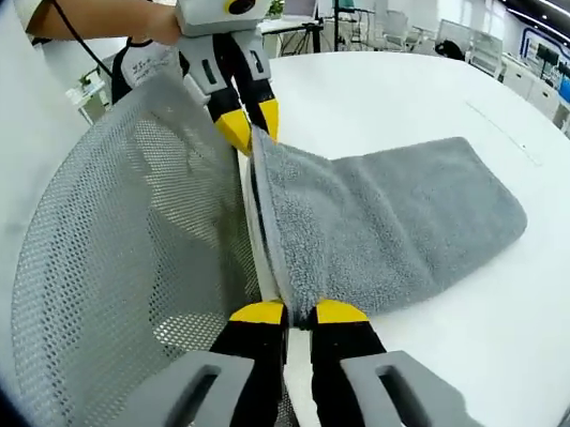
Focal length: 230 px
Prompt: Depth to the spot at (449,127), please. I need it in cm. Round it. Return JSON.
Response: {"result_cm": 32}

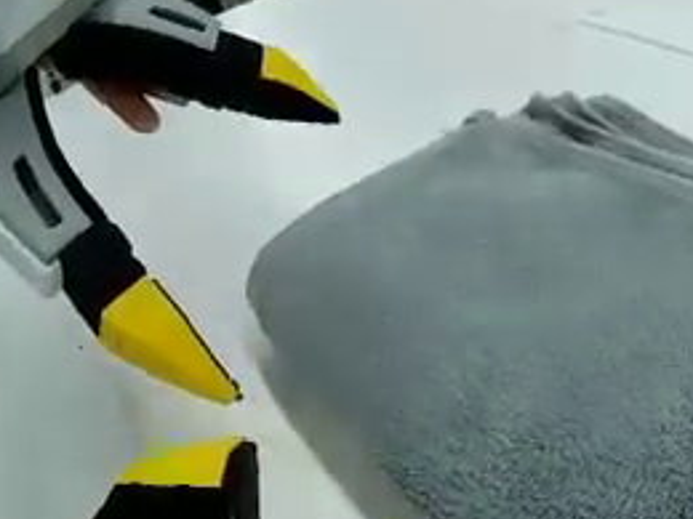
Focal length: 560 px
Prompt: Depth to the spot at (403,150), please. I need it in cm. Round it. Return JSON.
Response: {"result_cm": 32}

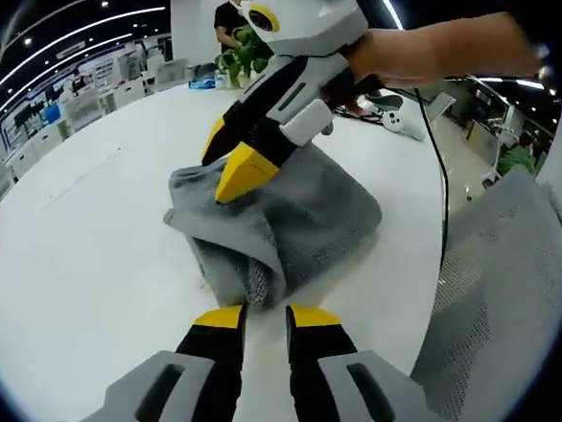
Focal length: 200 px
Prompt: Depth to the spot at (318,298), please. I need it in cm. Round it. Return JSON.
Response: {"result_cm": 16}

